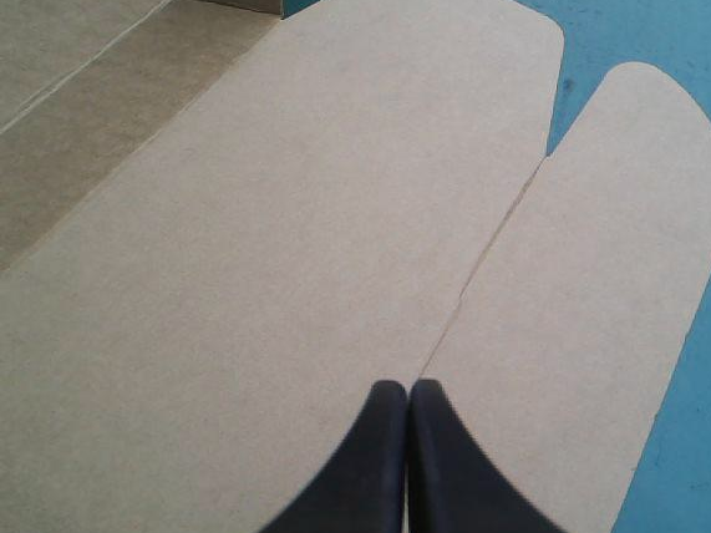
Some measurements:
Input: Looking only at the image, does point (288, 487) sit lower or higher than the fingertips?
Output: lower
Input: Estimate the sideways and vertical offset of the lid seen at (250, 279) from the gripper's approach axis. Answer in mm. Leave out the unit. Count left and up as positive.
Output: [73, -41]
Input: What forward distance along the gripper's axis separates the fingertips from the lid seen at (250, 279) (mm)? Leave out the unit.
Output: 175
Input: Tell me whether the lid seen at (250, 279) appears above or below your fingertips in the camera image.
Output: above
